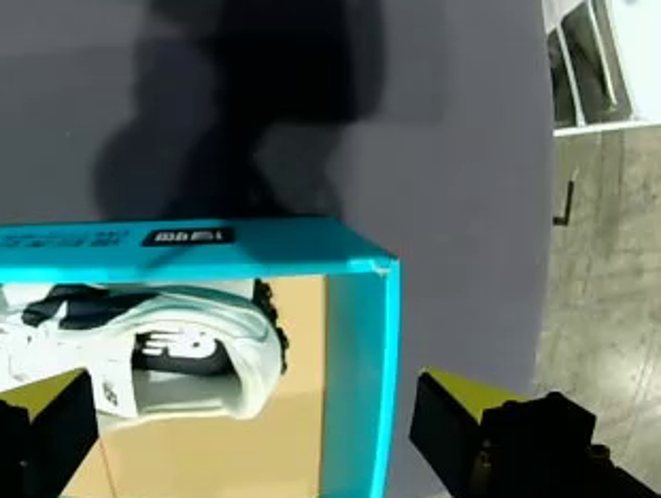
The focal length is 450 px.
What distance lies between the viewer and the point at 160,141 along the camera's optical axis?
0.320m

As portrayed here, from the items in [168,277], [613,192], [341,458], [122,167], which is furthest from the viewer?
[613,192]

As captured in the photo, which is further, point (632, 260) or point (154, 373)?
point (632, 260)

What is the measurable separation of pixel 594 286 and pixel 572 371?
341 mm

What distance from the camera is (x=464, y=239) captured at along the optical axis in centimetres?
40.0

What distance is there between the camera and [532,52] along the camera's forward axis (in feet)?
1.251

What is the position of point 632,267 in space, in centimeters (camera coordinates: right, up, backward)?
(122.8, -10.3, -152.1)

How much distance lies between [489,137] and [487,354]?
213 millimetres

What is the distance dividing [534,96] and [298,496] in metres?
0.458

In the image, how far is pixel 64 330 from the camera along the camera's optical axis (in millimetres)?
249

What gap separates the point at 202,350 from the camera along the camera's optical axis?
0.313 meters

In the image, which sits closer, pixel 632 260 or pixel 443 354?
pixel 443 354

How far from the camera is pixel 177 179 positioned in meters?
0.330

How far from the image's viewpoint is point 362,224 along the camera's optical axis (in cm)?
37.2

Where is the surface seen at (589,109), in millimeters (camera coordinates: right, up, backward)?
(928, 450, -1335)

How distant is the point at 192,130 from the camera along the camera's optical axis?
0.325 meters

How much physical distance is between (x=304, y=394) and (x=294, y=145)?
217 millimetres
